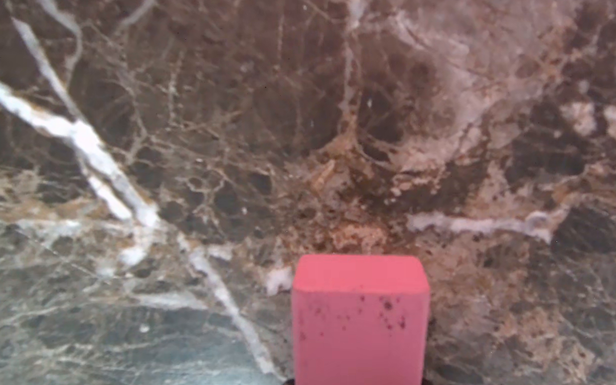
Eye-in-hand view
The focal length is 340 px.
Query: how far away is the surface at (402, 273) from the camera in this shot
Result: 7.6 cm
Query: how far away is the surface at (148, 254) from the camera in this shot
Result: 10.5 cm
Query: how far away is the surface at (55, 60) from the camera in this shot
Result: 10.5 cm
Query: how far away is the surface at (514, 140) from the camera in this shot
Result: 9.0 cm
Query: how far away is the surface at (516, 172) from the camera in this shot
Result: 9.0 cm
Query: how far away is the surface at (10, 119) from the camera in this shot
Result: 10.8 cm
